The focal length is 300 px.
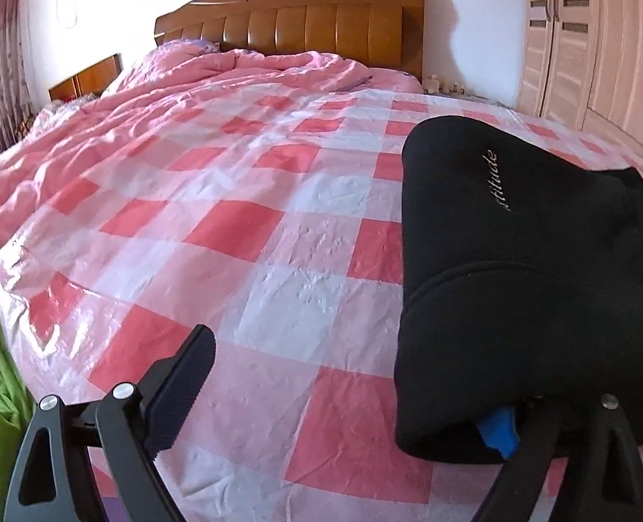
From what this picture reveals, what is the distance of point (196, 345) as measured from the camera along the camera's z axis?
9.6cm

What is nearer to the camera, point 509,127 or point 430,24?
point 509,127

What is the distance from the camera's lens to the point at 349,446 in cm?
9.7

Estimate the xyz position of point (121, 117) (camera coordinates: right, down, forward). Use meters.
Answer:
(-0.543, -0.375, 0.615)

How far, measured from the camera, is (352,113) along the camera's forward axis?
37.6 cm

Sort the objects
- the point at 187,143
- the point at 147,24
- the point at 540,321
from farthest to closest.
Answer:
1. the point at 147,24
2. the point at 187,143
3. the point at 540,321

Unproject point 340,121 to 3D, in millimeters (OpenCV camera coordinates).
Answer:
(23, -175, 352)

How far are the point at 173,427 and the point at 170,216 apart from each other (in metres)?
0.179

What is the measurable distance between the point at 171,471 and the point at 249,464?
0.036 m

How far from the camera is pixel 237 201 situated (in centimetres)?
22.0

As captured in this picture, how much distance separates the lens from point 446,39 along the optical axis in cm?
122.9

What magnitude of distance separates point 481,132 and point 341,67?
111.5cm

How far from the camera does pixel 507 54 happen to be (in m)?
1.161

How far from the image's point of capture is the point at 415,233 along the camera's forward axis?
0.400ft

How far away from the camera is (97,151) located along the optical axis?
0.394 m

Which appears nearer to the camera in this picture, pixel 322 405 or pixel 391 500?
pixel 391 500

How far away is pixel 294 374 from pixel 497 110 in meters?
0.523

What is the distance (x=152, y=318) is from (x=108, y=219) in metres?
0.144

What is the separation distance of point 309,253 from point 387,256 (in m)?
0.044

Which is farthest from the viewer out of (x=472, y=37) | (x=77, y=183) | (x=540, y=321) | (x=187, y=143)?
(x=472, y=37)

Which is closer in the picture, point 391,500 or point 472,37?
point 391,500

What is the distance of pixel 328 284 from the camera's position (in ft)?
0.508

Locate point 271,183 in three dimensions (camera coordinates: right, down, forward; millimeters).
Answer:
(-40, -62, 238)
